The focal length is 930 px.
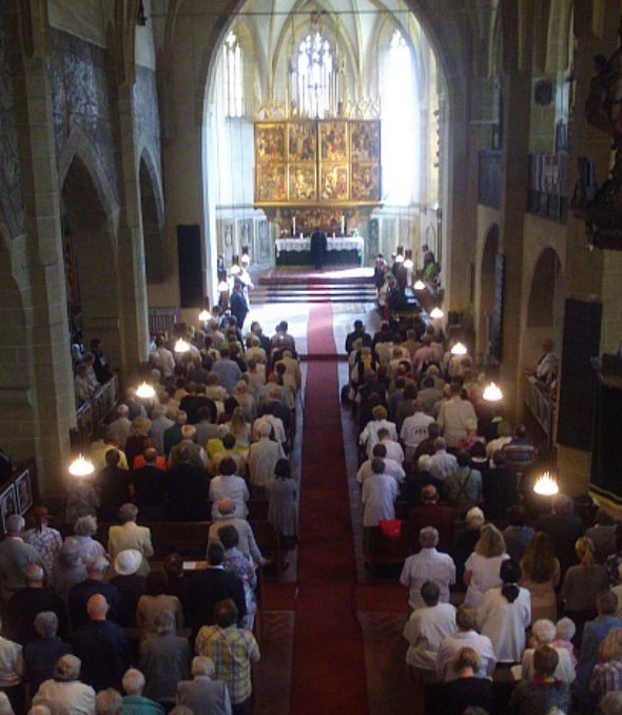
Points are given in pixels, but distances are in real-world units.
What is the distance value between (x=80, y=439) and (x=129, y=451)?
182 centimetres

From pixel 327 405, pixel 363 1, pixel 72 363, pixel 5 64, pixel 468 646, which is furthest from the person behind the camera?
pixel 363 1

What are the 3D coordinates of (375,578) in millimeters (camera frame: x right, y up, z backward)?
(761, -2593, -10889)

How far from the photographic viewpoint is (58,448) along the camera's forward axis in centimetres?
1340

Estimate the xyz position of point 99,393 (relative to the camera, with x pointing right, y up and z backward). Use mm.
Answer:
(-3604, -621, -15859)

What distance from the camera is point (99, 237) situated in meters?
17.6

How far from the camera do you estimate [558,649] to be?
6.76m

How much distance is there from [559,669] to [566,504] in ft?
9.04

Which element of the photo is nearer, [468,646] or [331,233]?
[468,646]

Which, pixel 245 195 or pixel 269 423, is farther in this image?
pixel 245 195

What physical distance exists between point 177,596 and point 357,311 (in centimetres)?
2159

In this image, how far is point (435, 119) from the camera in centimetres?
3107

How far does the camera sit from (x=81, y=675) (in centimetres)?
725

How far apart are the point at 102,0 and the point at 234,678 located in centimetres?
1367

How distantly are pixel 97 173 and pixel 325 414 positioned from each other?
626 cm

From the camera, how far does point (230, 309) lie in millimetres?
24677

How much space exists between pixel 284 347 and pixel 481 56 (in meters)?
8.62

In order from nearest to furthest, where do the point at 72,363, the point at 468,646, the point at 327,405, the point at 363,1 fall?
the point at 468,646 → the point at 72,363 → the point at 327,405 → the point at 363,1

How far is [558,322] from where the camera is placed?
1674 cm

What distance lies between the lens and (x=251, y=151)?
36.1 metres

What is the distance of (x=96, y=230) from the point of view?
1750 cm

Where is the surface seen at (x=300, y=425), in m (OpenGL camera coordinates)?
(-0.19, -1.29, -17.57)

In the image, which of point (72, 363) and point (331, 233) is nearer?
point (72, 363)
